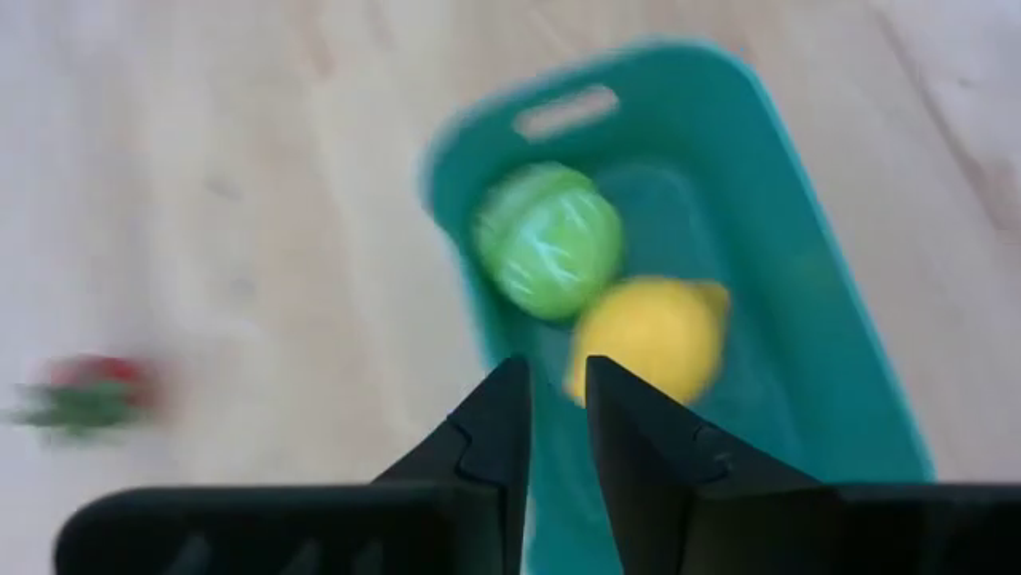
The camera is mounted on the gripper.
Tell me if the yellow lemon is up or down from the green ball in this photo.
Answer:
down
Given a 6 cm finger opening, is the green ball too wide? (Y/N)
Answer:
N
